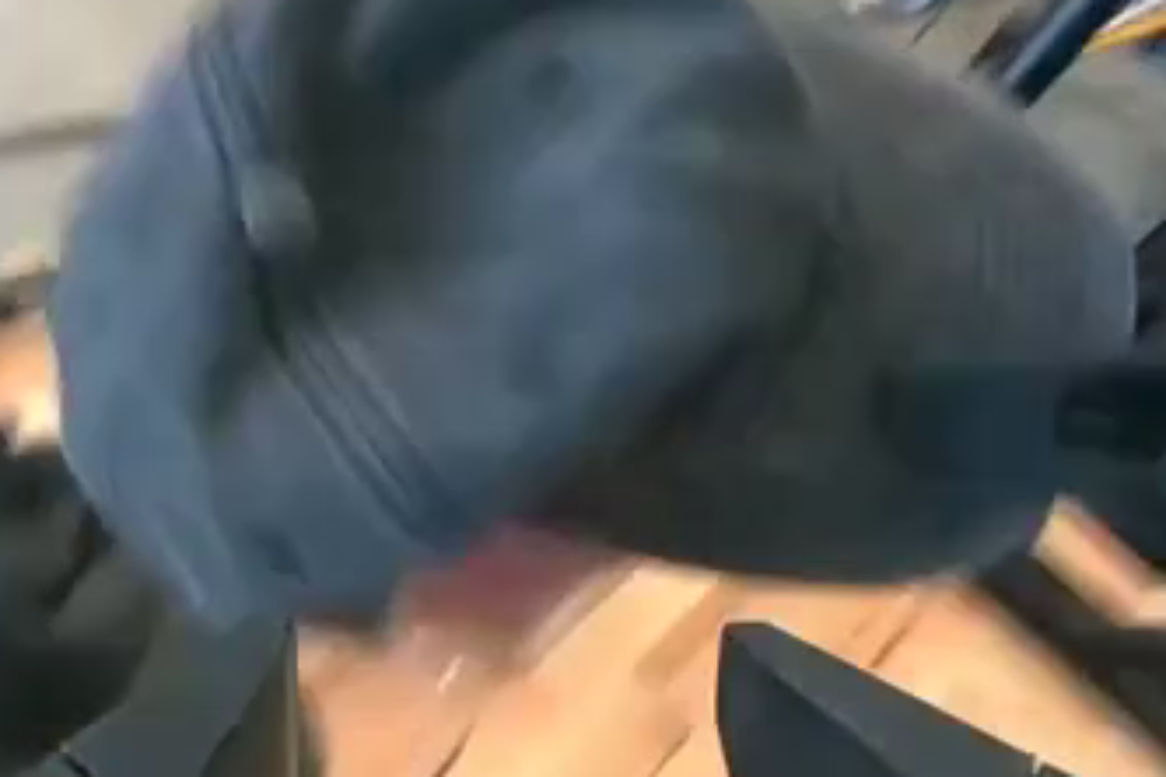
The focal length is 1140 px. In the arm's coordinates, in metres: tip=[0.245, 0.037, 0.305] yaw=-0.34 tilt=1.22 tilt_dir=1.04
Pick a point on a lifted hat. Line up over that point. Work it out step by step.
Lifted hat: at (586, 285)
Where the gripper would land: below the picture
Gap right in the picture ≈ 0.027 m
Gap up in the picture ≈ 0.100 m
Picture right, in the arm's axes = (cos(yaw), sin(yaw)) = (cos(-0.34), sin(-0.34)) = (0.943, -0.333)
Picture up, in the arm's axes = (-sin(yaw), cos(yaw)) = (0.333, 0.943)
Move = gap right × picture right + gap up × picture up = 0.027 × (0.943, -0.333) + 0.100 × (0.333, 0.943) = (0.059, 0.085) m
Target = tip + move = (0.245, 0.037) + (0.059, 0.085) = (0.304, 0.122) m
Distance to move = √(0.059² + 0.085²) = 0.103 m
Lined up to begin with (within 0.02 m)? 0.103 ≥ 0.02, so no
